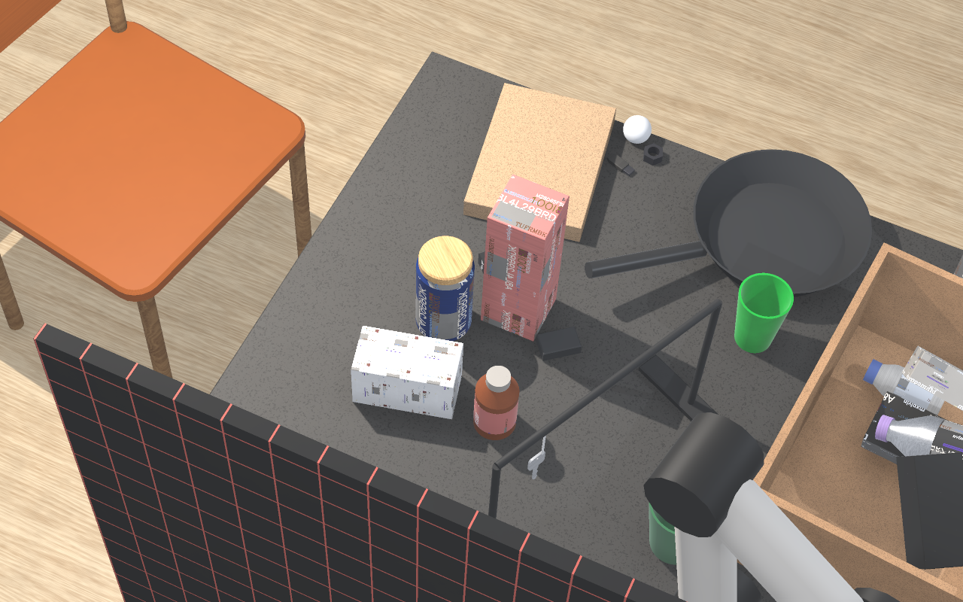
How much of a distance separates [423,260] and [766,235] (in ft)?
1.665

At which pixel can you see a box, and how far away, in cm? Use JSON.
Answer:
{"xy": [407, 372], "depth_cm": 205.8}

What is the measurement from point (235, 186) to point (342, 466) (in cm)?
121.6

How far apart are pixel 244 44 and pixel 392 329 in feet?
4.809

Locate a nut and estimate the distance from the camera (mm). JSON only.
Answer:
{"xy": [654, 150], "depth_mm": 2359}

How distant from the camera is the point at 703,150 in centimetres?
337.0

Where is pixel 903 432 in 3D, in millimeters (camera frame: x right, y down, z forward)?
(493, 153, 1963)

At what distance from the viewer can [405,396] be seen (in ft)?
6.850

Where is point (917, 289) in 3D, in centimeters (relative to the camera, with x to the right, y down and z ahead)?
(54.3, -1.5, 209.6)

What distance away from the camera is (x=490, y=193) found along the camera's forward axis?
227.4 centimetres

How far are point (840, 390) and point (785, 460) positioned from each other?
13.1 centimetres

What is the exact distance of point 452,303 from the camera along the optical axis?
2097mm

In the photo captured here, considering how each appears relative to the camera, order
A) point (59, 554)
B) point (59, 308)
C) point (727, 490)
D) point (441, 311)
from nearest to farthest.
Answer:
point (727, 490) < point (441, 311) < point (59, 554) < point (59, 308)

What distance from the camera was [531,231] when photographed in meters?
2.001

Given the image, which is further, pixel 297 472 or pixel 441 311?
pixel 441 311

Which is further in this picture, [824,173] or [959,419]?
[824,173]

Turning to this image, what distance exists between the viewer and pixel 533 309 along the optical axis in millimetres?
2123

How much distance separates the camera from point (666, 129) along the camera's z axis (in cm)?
339.8

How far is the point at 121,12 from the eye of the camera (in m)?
2.841
